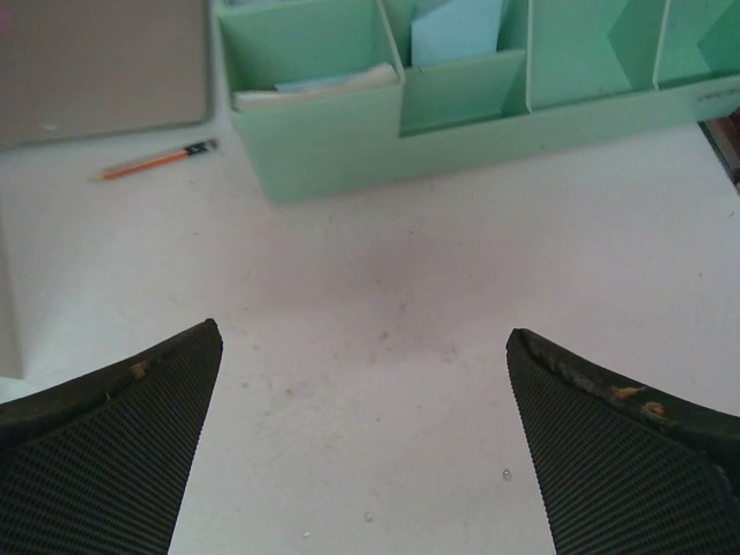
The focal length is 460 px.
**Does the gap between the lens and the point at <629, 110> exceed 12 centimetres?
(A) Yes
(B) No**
A

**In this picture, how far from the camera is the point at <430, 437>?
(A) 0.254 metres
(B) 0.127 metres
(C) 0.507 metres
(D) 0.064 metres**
A

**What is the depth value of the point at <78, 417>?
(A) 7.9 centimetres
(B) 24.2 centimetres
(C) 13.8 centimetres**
A

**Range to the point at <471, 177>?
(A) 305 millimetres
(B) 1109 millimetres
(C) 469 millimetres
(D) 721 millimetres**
A

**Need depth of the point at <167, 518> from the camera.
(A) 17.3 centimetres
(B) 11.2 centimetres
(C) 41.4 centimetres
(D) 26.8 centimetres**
B

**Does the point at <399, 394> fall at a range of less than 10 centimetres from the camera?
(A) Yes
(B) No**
B

